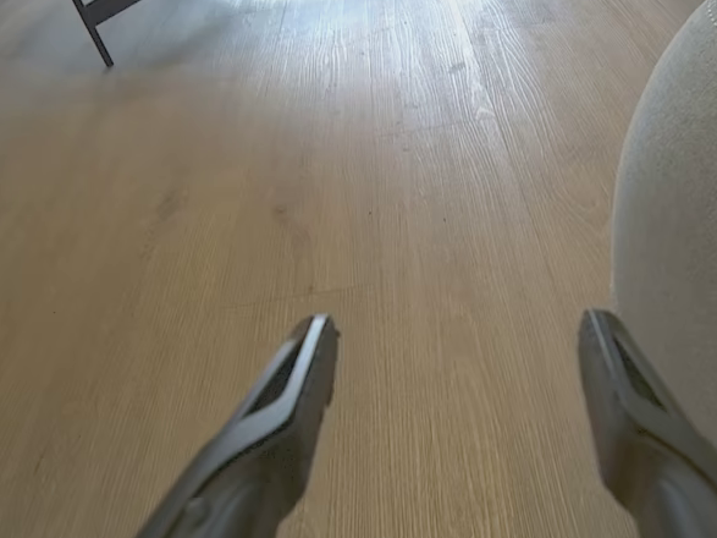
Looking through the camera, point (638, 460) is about 8.0 cm away.
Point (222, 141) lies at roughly 96.7 cm from the camera.
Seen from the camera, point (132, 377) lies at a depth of 65.9 cm.
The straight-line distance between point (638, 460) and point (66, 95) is 133.3 cm.
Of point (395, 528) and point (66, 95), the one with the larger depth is point (66, 95).
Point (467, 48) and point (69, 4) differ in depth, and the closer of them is point (467, 48).
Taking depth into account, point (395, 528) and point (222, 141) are 67.3 cm apart.
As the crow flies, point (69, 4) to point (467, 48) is 117.8 cm.
